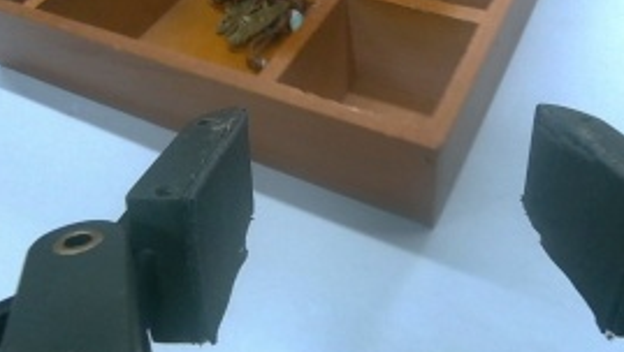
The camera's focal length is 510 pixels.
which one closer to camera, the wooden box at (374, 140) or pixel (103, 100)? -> the wooden box at (374, 140)
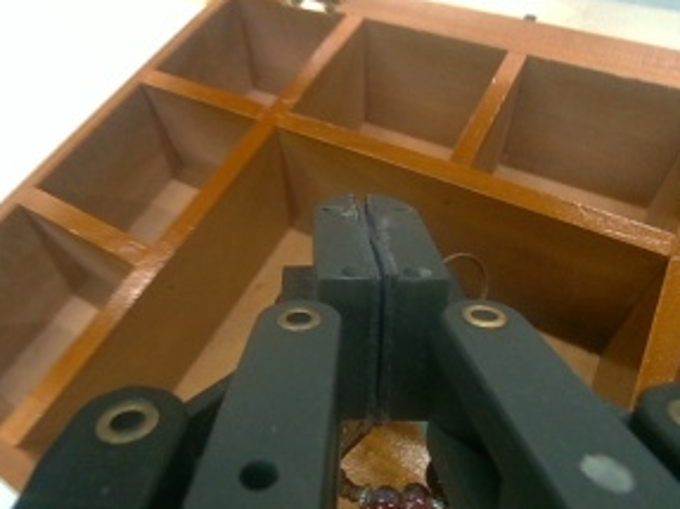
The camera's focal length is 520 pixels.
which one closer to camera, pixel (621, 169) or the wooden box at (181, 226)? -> the wooden box at (181, 226)
